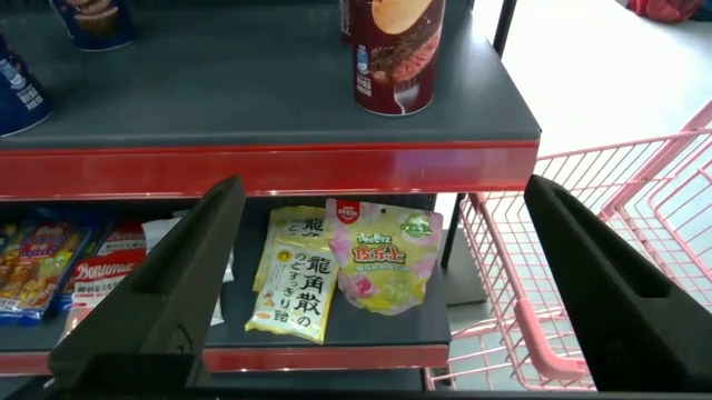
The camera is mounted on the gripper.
Q1. Of the point at (x=417, y=56) and the point at (x=134, y=111), which is a longer way from the camera? Reply in plain English.
A1. Between the point at (x=134, y=111) and the point at (x=417, y=56), the one that lies farther from the camera is the point at (x=134, y=111).

Q2. Report the depth value at the point at (x=248, y=103). Reply in plain English.
A2. The range from the camera to the point at (x=248, y=103) is 31.8 cm.

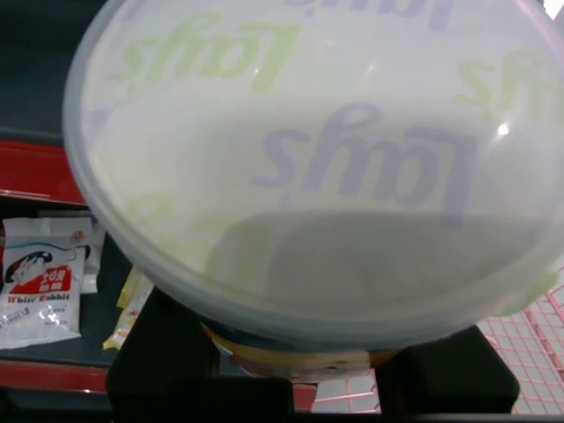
Q3. Report the depth value at the point at (x=85, y=393). Reply in plain English.
A3. The range from the camera to the point at (x=85, y=393) is 59.6 cm.

